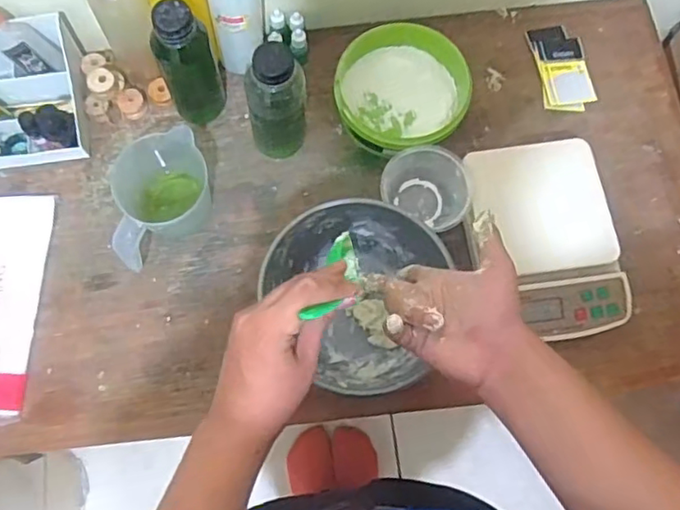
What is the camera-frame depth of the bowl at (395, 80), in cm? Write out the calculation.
Edge pixels: (333, 88), (473, 88)
Physical size parallel to the image plane: about 17.1 cm
Size in pixels = 473 - 333 = 140 px
Focal length: about 600 px
Depth = focal length * physical size / size in pixels = 600 * 17.1 / 140 = 73.3 cm
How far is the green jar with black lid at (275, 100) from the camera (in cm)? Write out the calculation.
Edge pixels: (275, 41), (275, 158)
Physical size parallel to the image plane: about 13.1 cm
Size in pixels = 158 - 41 = 117 px
Depth = focal length * physical size / size in pixels = 600 * 13.1 / 117 = 67.2 cm
